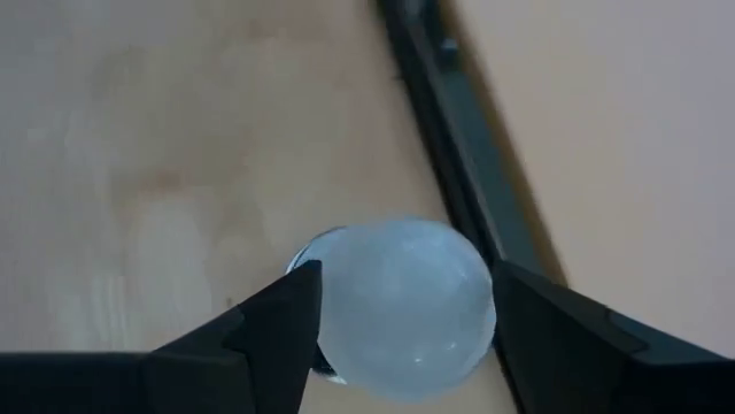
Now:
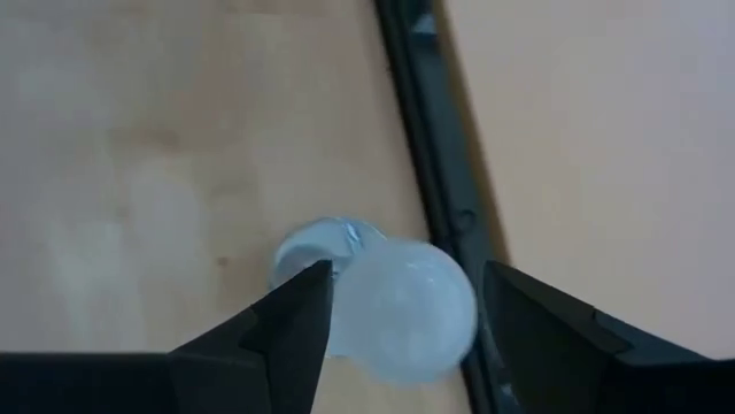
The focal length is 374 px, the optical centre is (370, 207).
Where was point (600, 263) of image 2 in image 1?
[687, 277]
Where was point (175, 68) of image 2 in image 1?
[174, 108]
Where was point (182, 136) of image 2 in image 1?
[183, 176]
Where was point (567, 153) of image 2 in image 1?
[624, 148]
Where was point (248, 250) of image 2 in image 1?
[257, 292]
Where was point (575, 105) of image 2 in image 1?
[627, 92]
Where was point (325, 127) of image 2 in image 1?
[334, 150]
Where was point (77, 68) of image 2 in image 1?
[80, 121]
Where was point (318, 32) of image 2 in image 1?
[320, 53]
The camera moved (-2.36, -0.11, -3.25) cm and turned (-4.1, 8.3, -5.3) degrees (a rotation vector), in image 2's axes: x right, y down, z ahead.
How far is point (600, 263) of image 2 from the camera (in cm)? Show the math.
Same point in image 1: (687, 277)
Lens distortion: small
Without the rotation = (687, 277) rotated by (4.1, -8.3, 5.3) degrees = (595, 267)
Disparity in x = 595 - 600 = -5 px, too small to triangulate
Depth ≈ 35.5 cm
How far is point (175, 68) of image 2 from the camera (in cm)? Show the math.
Same point in image 1: (174, 108)
Lens distortion: small
Without the rotation = (174, 108) rotated by (4.1, -8.3, 5.3) degrees = (105, 45)
Disparity in x = 105 - 175 = -70 px
Pixels from centre = 105 - 370 = -265 px
Depth = (focal length · move right - pixels from centre · move ahead) / disparity = (374 · (-2.36) - (-265) · (-3.25)) / (-70) = (-882.64 - 861.25) / (-70) = -1743.89 / (-70) = 24.9 cm
